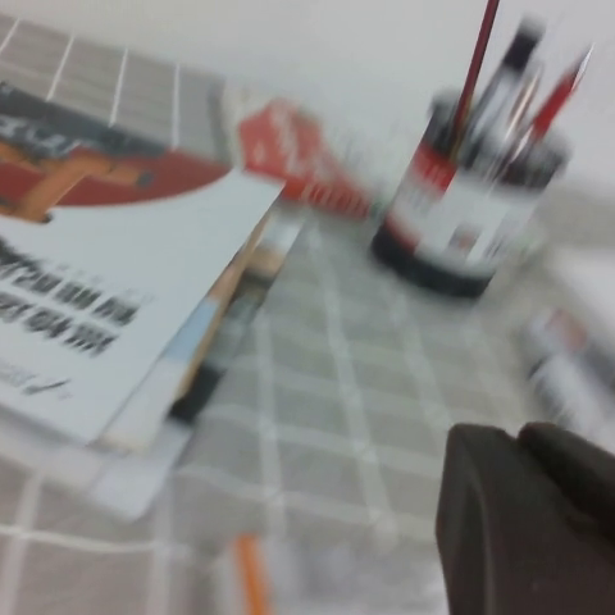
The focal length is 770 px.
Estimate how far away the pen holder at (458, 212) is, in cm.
46.1
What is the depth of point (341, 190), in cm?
54.3
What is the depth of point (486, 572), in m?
0.066
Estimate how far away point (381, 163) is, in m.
0.603
